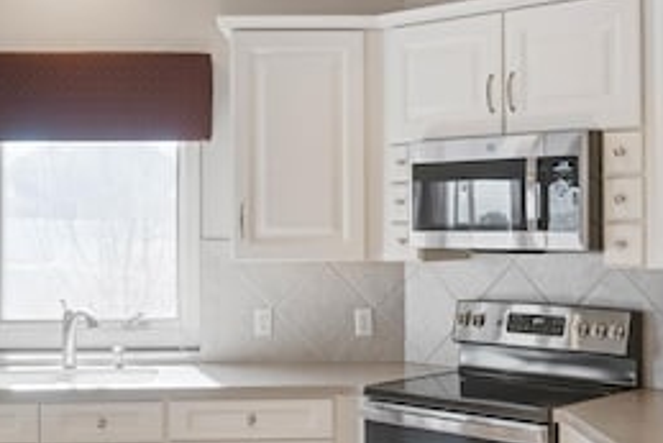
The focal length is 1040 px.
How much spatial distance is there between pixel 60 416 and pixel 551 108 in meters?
1.88

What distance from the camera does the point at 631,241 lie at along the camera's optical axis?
3066mm

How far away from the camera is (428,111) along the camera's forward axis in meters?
3.54

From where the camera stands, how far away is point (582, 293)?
355 centimetres

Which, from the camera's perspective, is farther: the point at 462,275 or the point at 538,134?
the point at 462,275

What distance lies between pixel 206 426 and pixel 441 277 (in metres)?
1.07

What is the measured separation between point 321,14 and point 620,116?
139cm

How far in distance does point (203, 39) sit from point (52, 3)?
59 cm

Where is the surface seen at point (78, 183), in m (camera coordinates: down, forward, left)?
(-0.15, 4.09, 1.00)

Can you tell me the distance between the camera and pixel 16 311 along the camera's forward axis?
4.07 meters

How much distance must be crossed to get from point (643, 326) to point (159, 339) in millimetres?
1833

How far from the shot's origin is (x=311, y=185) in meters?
3.70

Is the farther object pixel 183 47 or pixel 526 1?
pixel 183 47

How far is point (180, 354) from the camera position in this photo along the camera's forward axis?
13.3 ft

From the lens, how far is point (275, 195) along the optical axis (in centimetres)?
370

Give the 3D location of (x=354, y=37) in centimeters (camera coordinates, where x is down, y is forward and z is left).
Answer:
(-65, 370, -8)

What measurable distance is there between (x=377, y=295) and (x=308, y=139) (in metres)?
0.71

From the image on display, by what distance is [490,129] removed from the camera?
11.1 ft

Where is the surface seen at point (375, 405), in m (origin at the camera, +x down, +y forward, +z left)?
(0.60, 3.34, -0.14)

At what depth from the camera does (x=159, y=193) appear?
411 centimetres
